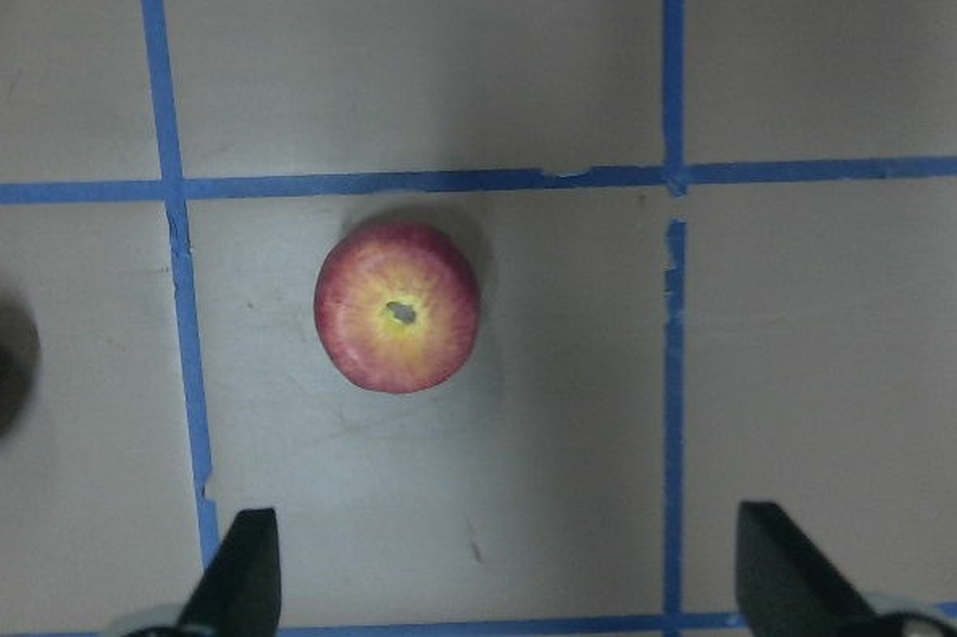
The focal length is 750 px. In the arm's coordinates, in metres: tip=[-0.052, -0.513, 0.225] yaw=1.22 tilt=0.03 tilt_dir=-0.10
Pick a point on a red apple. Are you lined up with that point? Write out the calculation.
Red apple: pixel (396, 289)
Going straight down, the gripper lands at: (473, 334)
Offset right in the image ≈ -0.032 m
Offset up in the image ≈ 0.021 m
Image right, in the arm's axes = (cos(yaw), sin(yaw)) = (cos(1.22), sin(1.22)) = (0.344, 0.939)
Image up, in the arm's axes = (-sin(yaw), cos(yaw)) = (-0.939, 0.344)
Move = offset right · image right + offset up · image up = -0.032 · (0.344, 0.939) + 0.021 · (-0.939, 0.344) = (-0.031, -0.023) m
New position = tip + move = (-0.052, -0.513) + (-0.031, -0.023) = (-0.083, -0.536) m
Distance to move = √((-0.031)² + (-0.023)²) = 0.039 m
Lined up (within 0.02 m)? 0.039 ≥ 0.02, so no
